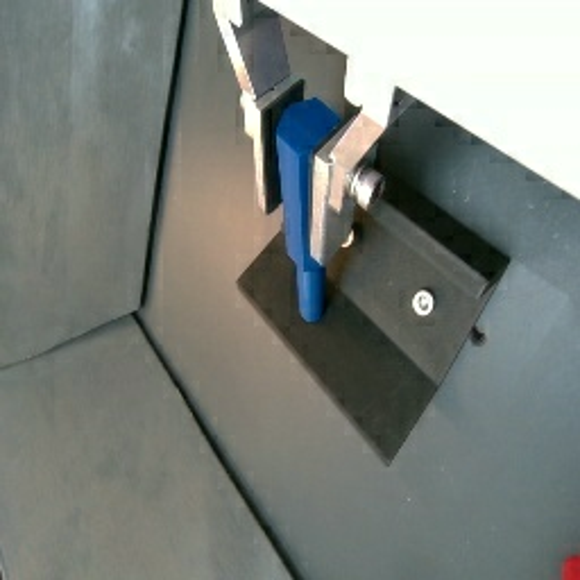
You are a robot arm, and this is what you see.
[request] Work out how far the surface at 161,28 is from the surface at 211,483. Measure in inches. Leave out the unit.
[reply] 11
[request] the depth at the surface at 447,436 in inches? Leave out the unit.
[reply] 7
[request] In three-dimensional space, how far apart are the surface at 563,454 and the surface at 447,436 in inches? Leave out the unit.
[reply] 2
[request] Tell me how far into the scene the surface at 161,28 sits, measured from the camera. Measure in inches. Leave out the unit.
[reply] 11
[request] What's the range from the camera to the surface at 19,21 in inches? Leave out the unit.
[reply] 11
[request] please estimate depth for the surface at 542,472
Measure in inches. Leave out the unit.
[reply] 6
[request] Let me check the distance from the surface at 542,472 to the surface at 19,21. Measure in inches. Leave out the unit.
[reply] 16
